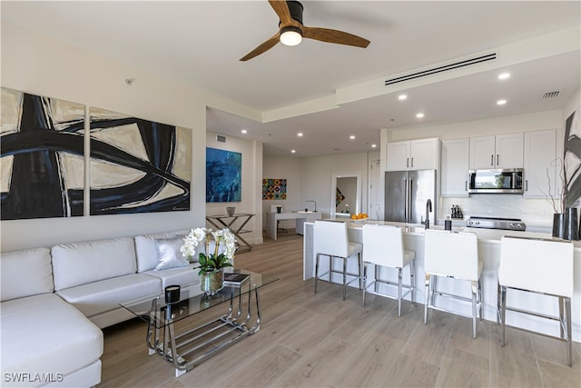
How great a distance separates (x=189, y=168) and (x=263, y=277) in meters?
2.07

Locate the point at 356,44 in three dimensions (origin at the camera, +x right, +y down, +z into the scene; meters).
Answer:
(0.56, -1.28, 2.28)

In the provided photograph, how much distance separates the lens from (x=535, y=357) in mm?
2229

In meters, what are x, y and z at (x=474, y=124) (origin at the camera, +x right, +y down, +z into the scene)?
(3.33, -1.25, 4.82)

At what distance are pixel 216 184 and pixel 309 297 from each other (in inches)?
144

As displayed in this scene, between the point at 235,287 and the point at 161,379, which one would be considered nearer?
the point at 161,379

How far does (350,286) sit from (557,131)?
401 cm

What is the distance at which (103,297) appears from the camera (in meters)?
2.40

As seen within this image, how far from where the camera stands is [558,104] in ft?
12.8

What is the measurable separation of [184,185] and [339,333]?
2812 millimetres

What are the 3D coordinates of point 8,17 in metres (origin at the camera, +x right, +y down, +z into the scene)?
(-2.57, -1.61, 2.43)

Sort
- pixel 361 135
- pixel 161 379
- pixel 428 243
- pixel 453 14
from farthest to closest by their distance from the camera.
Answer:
pixel 361 135
pixel 428 243
pixel 453 14
pixel 161 379

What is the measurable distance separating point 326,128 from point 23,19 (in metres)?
4.44

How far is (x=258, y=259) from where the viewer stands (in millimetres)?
5367

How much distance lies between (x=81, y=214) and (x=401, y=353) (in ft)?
11.4

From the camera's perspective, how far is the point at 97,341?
1.75 metres

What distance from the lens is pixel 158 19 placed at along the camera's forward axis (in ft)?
8.06

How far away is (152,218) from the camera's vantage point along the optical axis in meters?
3.56

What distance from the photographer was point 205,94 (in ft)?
13.8

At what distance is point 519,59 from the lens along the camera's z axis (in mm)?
2705

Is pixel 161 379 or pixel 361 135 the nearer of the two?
pixel 161 379

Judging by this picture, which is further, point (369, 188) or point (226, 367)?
point (369, 188)

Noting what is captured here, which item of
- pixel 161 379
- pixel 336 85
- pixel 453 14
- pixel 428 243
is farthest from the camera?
pixel 336 85
